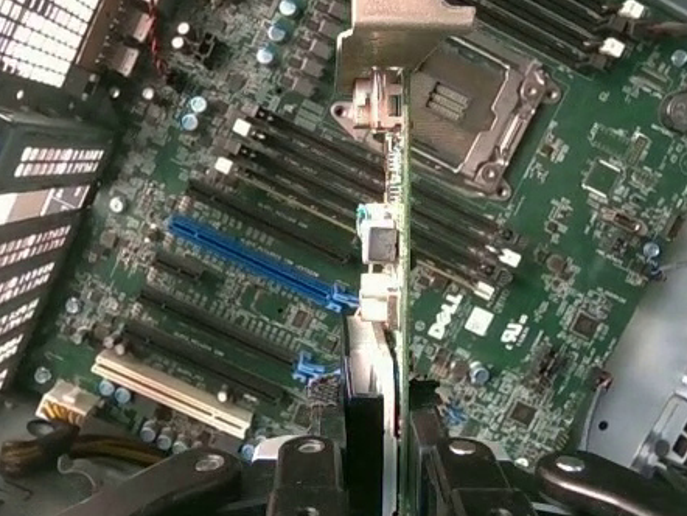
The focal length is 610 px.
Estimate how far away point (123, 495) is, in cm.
9.2
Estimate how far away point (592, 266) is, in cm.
32.5
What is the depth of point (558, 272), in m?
0.325
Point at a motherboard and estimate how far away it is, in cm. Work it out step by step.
Position in the image: (569, 135)
Edges: (103, 80), (631, 314)
Size in the image = sqrt((631 - 103)**2 + (314 - 80)**2) = 578 px
True size ~ 29.9 cm
Depth = focal length * true size / size in the image = 610 * 29.9 / 578 = 31.6 cm
